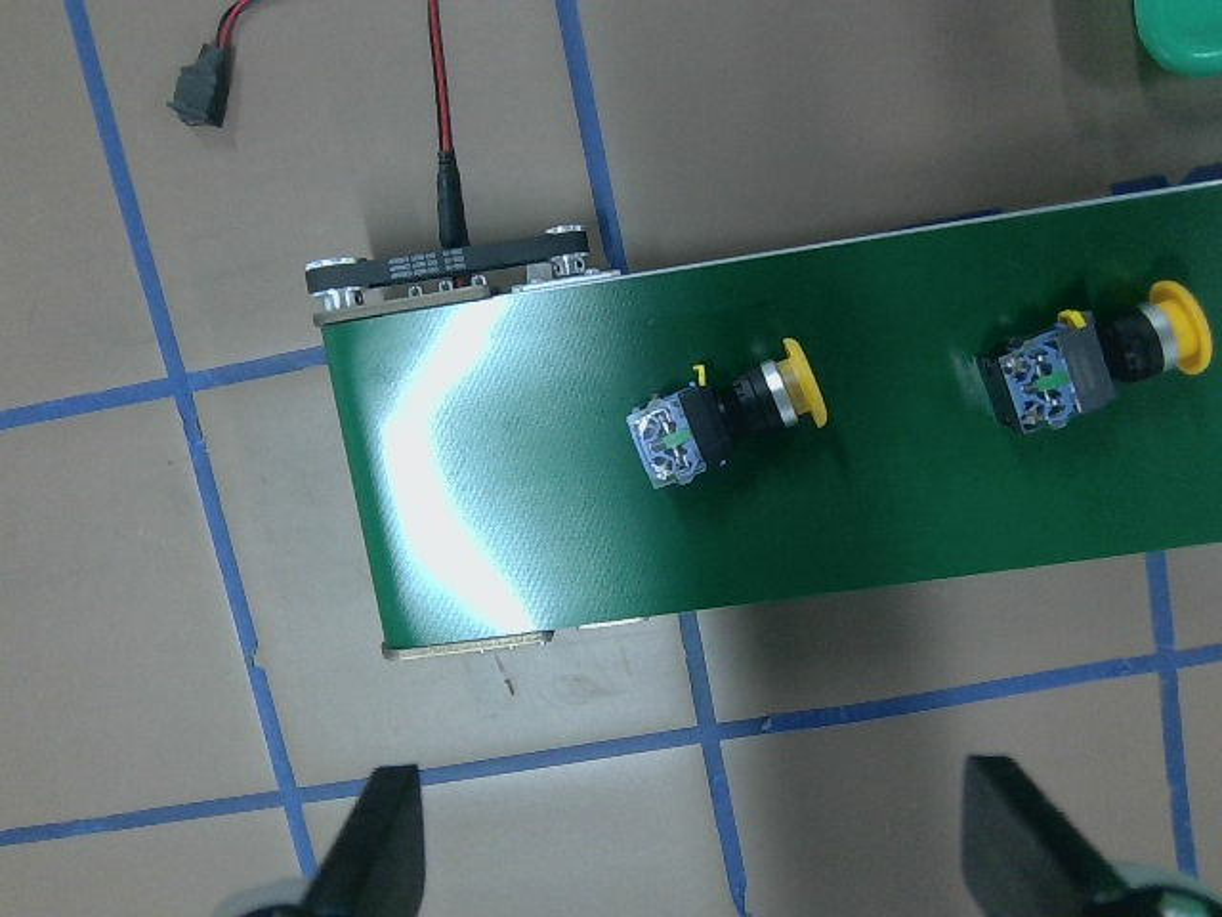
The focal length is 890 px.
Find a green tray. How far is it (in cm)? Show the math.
Position in the image: (516, 516)
Opposite edges: (771, 254), (821, 590)
Apparent size = √((821 − 771)² + (590 − 254)²) = 340 px
Physical size ≈ 14.6 cm
Depth = focal length × physical size ÷ apparent size = 890 × 14.6 ÷ 340 = 38.2 cm
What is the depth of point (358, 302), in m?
0.39
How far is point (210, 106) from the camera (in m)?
0.43
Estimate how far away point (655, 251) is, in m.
0.44
